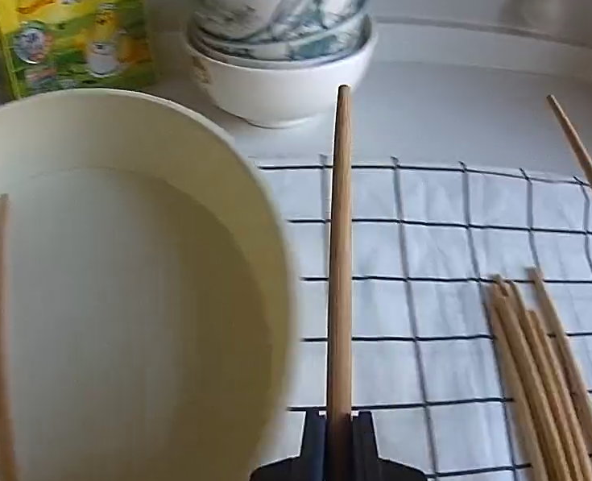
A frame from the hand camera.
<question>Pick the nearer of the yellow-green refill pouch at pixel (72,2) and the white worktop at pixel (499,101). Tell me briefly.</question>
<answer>The closer one is the yellow-green refill pouch.</answer>
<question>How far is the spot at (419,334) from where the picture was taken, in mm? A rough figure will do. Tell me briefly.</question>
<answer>269 mm from the camera.</answer>
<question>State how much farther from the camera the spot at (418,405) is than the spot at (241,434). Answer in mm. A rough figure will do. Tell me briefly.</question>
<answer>by 34 mm</answer>
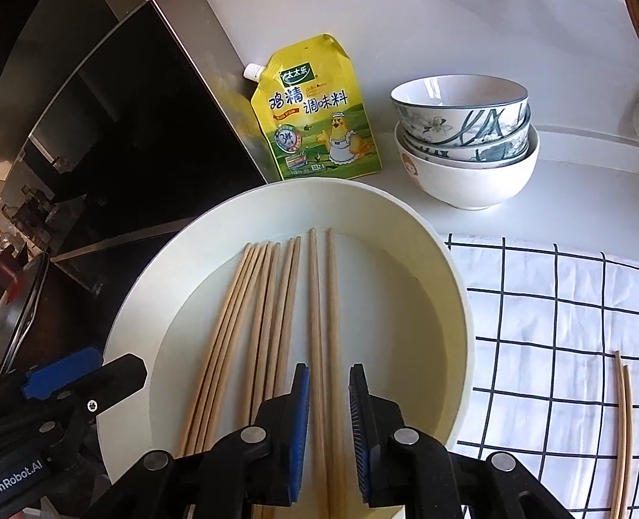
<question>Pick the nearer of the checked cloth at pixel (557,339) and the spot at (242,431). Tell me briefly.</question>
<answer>The closer one is the spot at (242,431).</answer>
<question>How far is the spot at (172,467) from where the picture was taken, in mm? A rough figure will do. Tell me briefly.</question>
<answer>58 mm from the camera.</answer>
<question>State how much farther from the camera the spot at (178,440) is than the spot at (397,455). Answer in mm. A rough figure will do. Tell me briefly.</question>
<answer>by 143 mm</answer>
